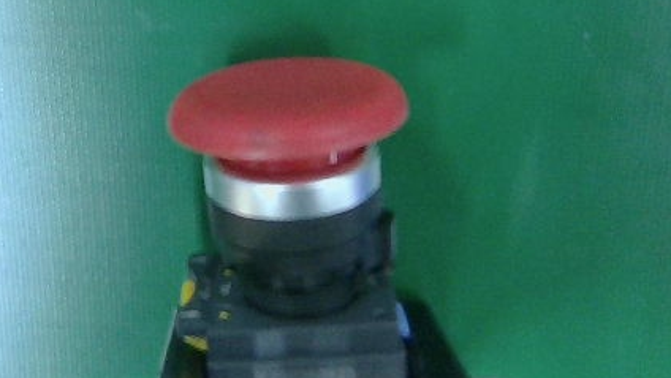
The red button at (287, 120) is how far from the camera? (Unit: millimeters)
The depth is 117 millimeters.
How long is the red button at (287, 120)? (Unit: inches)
It measures roughly 1.6 inches.
